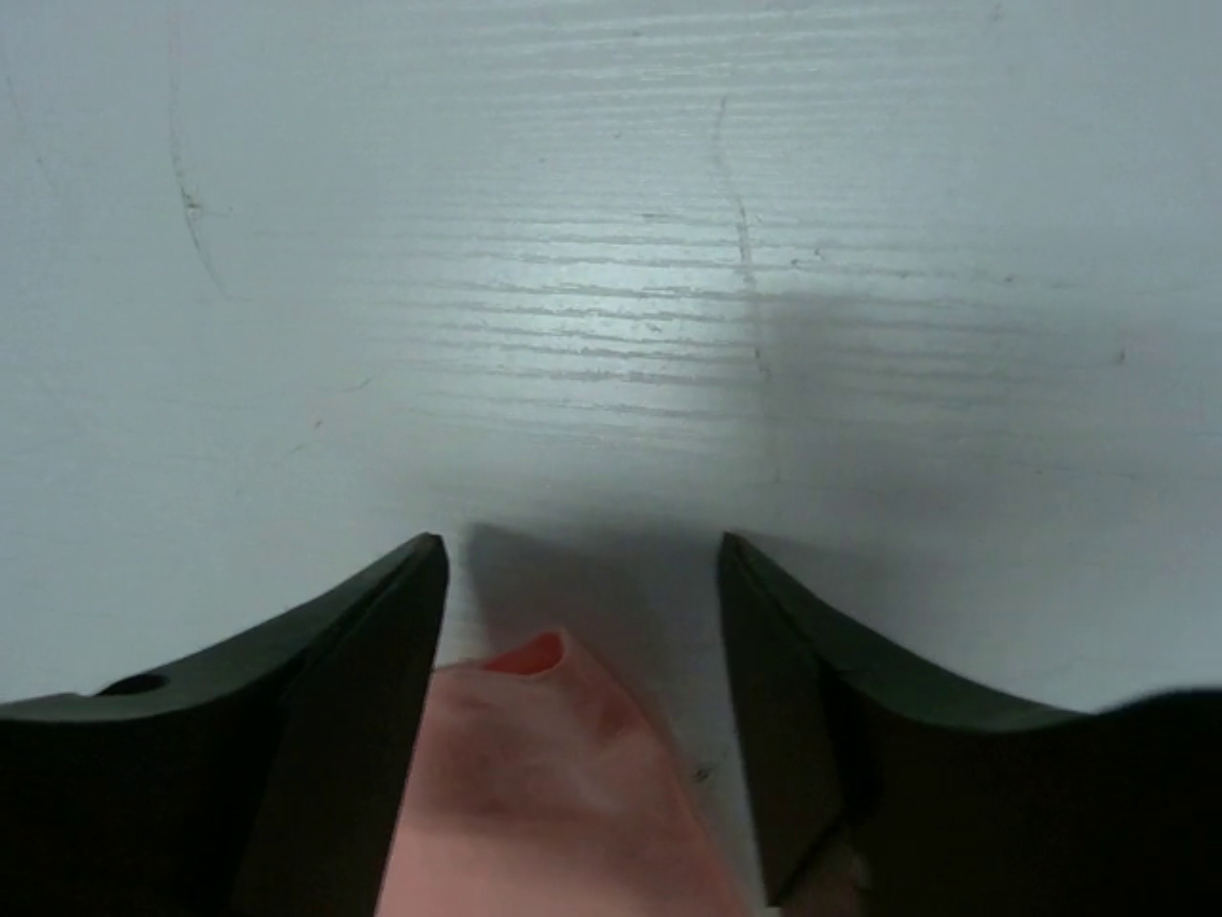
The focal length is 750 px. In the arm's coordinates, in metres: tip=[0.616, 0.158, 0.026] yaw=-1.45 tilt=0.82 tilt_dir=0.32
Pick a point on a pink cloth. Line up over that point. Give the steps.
Pink cloth: at (545, 803)
Spot straight below the gripper: (587, 547)
Error right in the picture: about -0.010 m
Error up in the picture: about -0.057 m
Picture right, in the arm's axes = (cos(yaw), sin(yaw)) = (cos(-1.45), sin(-1.45)) = (0.121, -0.993)
Picture up, in the arm's axes = (-sin(yaw), cos(yaw)) = (0.993, 0.121)
Move = error right * picture right + error up * picture up = -0.010 * (0.121, -0.993) + (-0.057) * (0.993, 0.121) = (-0.058, 0.003) m
Goal = tip + move = (0.616, 0.158) + (-0.058, 0.003) = (0.558, 0.161) m
Distance to move = sqrt((-0.058)^2 + 0.003^2) = 0.058 m
Lined up already (within 0.02 m)? 0.058 >= 0.02, so no
